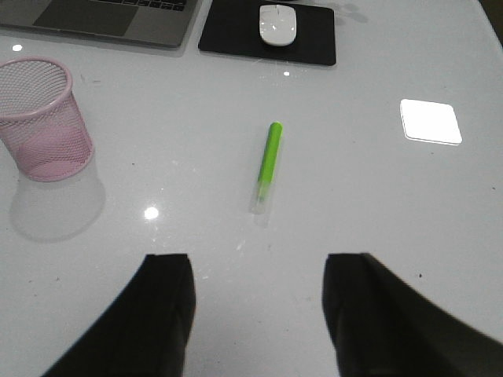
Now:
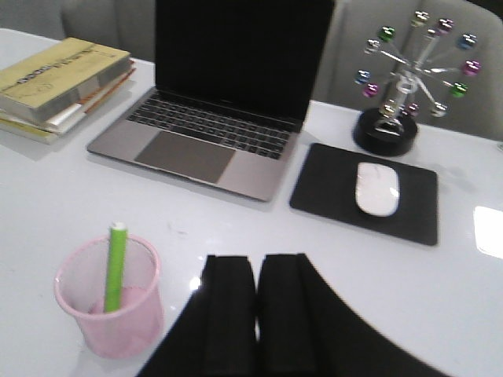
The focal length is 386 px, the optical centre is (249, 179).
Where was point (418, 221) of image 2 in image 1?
[317, 47]
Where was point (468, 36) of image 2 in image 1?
out of view
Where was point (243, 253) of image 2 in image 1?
[159, 91]
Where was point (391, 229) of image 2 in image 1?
[293, 57]
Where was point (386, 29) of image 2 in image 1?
out of view
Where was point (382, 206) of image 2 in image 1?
[283, 37]
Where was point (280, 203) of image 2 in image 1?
[191, 47]
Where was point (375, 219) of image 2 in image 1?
[278, 50]
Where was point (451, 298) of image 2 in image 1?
[345, 99]
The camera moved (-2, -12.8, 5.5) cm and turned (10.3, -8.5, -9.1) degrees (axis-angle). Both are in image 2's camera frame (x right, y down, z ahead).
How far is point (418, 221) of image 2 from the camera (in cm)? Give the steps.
Same point in image 1: (317, 47)
Lens distortion: small
With the camera's turn undone = (317, 47) rotated by (-10.3, 8.5, 9.1) degrees = (389, 134)
Shift in y = 134 − 221 = -87 px
Pixels from centre = 134 − 179 = -45 px
Depth = (focal length × move down − pixels from centre × move ahead) / shift = (386 × (-12.8) − (-45) × 5.5) / (-87) = (-4940.8 − (-247.5)) / (-87) = -4693.3 / (-87) = 53.9 cm
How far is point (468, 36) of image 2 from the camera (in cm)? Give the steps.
Same point in image 1: out of view, so can't triangulate
Depth ≈ 54.4 cm
